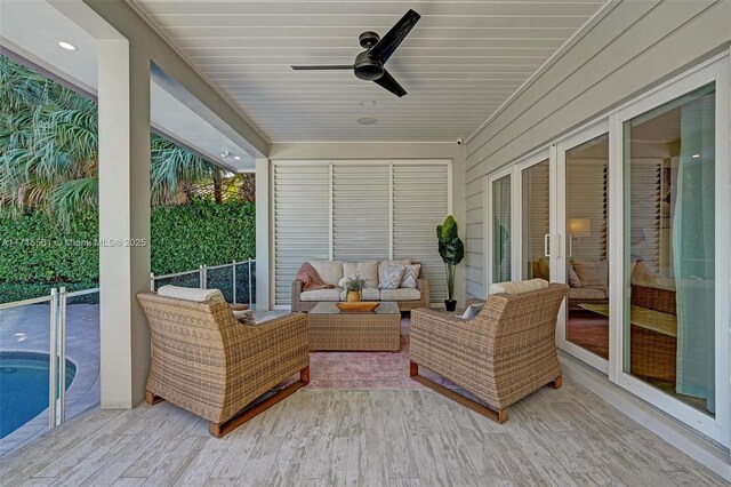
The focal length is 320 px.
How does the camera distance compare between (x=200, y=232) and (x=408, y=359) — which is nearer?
(x=408, y=359)

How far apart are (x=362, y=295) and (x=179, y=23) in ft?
12.1

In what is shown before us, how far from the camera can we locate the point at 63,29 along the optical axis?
230cm

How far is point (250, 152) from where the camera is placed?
17.3 feet

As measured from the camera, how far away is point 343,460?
1780 mm

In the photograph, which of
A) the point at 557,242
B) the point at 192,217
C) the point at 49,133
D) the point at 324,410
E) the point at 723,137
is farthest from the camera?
the point at 192,217

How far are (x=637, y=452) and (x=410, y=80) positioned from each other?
11.4 feet

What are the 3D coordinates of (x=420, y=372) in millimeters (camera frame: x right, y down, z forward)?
(518, 1201, 3002)

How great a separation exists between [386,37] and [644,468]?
119 inches

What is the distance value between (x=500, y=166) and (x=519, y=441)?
3330 millimetres

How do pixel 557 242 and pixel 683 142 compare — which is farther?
pixel 557 242

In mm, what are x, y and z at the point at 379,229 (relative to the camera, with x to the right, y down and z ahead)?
(258, -258, 5805)

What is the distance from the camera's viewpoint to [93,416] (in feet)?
7.19

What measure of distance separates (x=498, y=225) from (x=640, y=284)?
93.4 inches

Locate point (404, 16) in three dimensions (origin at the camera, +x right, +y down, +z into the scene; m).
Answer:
(0.27, -1.55, 2.20)

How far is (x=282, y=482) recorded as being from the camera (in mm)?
1610

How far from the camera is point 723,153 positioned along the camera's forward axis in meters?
1.70

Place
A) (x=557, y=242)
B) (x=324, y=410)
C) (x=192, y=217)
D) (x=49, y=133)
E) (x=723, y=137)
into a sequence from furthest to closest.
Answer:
(x=192, y=217) → (x=49, y=133) → (x=557, y=242) → (x=324, y=410) → (x=723, y=137)

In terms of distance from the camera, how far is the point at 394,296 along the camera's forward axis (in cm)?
489

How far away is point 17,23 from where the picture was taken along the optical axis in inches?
88.0

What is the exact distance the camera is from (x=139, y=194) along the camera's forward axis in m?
2.38

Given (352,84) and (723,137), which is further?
(352,84)

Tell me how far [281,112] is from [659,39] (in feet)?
12.4
